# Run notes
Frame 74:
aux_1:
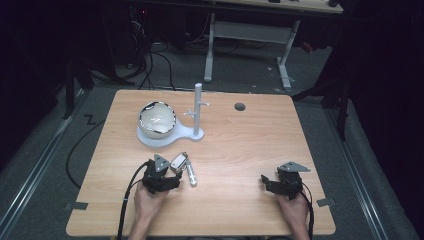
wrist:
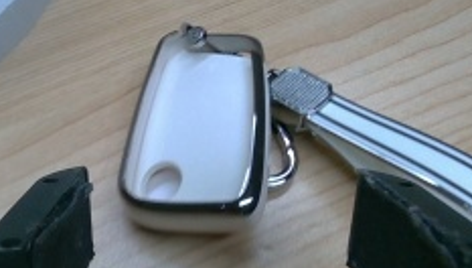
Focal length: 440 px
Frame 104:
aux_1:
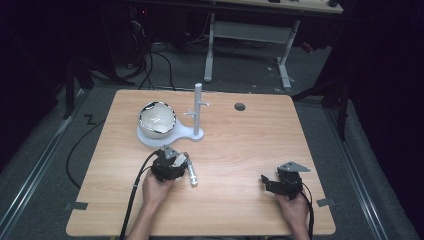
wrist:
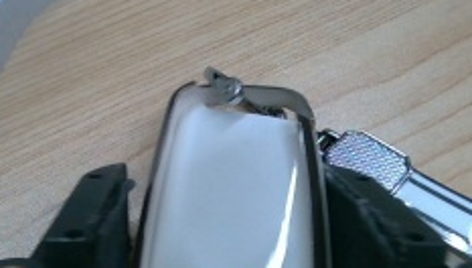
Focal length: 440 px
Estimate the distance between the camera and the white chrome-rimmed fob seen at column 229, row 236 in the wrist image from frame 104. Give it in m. Looks like 0.080 metres.
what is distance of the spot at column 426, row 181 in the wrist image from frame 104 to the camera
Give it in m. Around 0.121 metres.
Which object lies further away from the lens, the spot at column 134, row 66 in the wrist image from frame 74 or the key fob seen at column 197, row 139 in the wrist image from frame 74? It would be the spot at column 134, row 66 in the wrist image from frame 74.
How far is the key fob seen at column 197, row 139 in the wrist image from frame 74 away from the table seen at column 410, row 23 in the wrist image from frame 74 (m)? Close to 0.112 metres.
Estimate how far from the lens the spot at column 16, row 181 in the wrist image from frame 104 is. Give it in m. That's 0.111 metres.
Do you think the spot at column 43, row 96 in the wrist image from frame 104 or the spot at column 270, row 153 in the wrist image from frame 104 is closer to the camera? the spot at column 270, row 153 in the wrist image from frame 104
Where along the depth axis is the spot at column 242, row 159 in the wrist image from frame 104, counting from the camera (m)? The camera is 0.089 metres from the spot at column 242, row 159 in the wrist image from frame 104.
